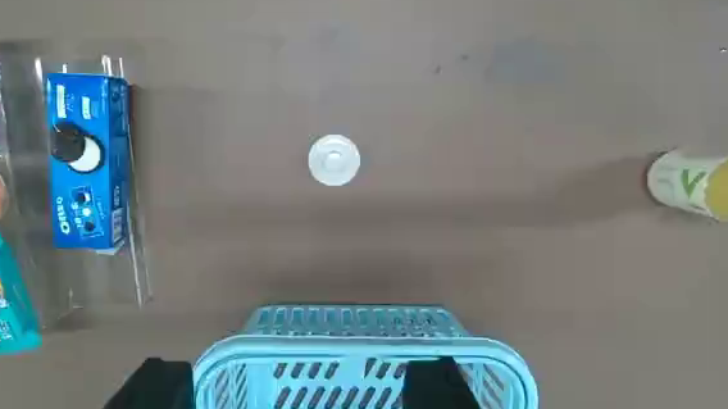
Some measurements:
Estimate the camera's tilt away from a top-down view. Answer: 11 degrees
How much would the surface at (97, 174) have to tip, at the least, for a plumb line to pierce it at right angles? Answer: 1 degree
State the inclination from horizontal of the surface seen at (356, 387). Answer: 1 degree
